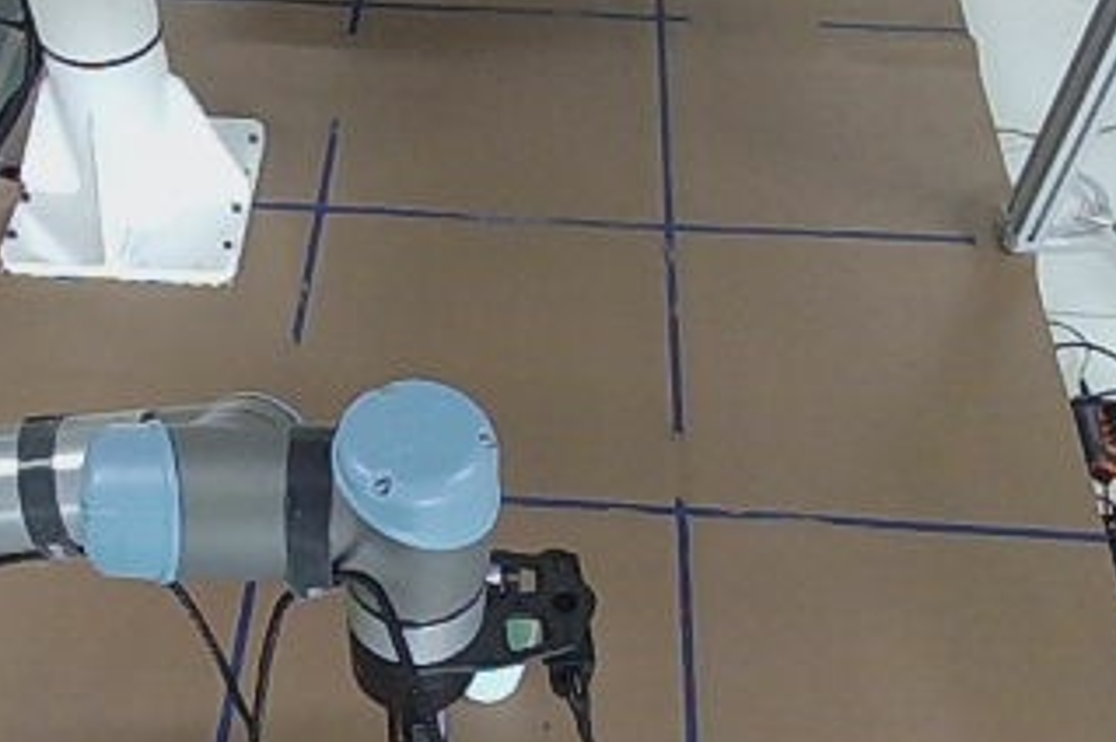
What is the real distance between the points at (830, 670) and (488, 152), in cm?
76.4
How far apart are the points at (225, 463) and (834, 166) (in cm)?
116.8
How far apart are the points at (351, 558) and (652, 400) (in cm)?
78.3
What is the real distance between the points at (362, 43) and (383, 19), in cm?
6.0
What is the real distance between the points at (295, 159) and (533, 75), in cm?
33.5
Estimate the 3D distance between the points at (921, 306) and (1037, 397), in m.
0.159
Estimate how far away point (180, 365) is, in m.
1.346
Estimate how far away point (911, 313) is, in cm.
139.7
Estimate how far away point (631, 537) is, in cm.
122.4
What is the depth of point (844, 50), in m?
1.658
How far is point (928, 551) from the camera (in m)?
1.220
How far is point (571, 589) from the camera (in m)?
0.721
